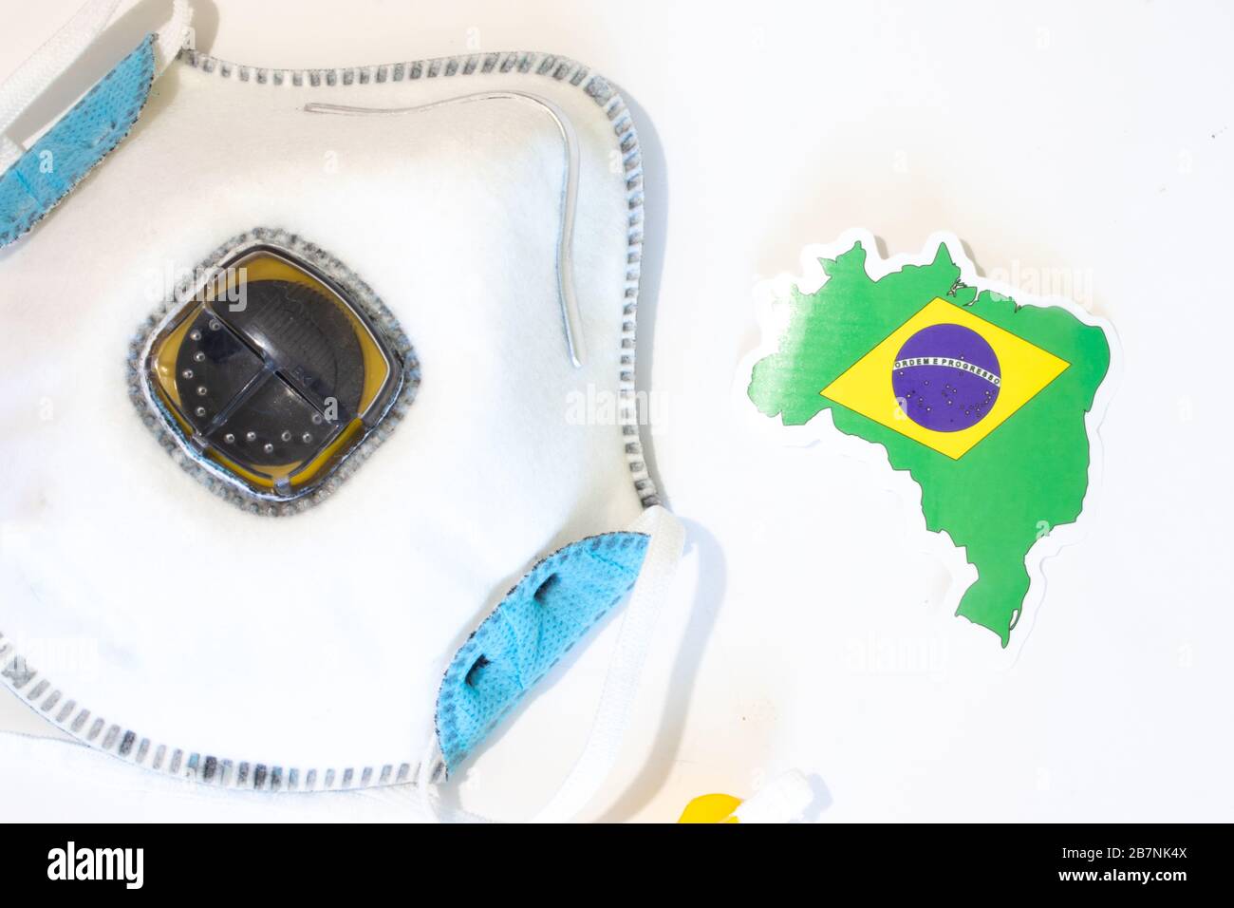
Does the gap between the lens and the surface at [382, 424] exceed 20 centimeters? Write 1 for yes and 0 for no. 1
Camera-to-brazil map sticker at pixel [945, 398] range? About 27.9 centimeters
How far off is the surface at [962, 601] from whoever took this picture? About 28.2 centimeters
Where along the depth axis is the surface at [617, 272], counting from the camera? About 26.8 centimeters
